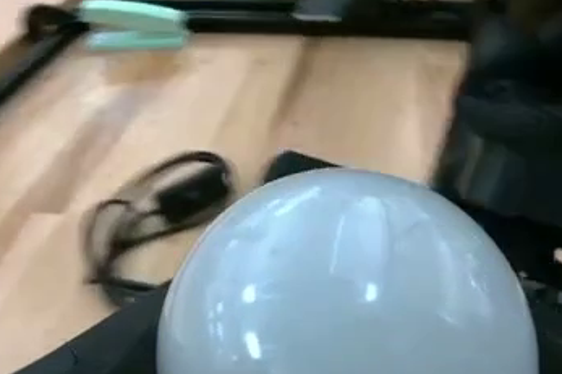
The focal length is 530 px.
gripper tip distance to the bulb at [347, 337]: 1.6 in
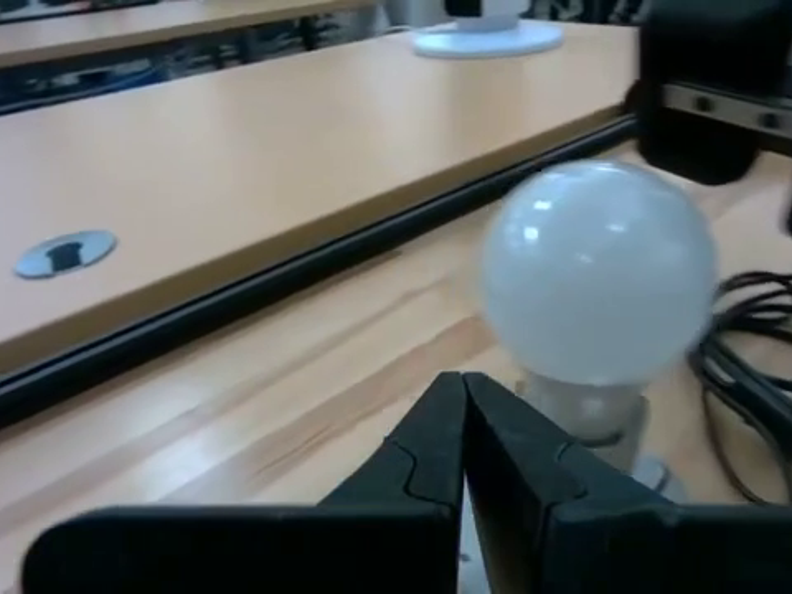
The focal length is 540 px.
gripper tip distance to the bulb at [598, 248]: 1.7 in
